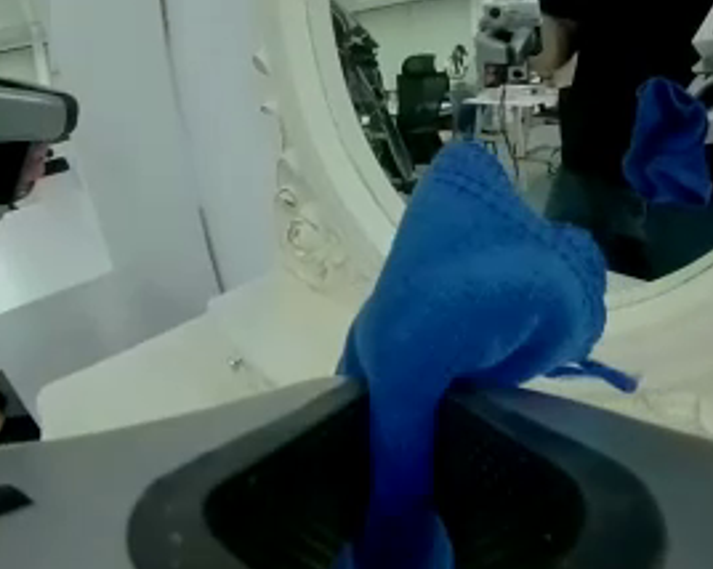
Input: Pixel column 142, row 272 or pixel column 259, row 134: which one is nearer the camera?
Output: Pixel column 259, row 134 sits closer.
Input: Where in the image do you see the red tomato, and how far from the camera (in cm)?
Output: I can't answer that: there isn't a red tomato in the photo.
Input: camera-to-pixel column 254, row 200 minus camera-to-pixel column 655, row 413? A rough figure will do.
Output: My estimate is 48 centimeters.
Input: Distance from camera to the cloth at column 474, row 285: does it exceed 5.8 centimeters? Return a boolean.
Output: True
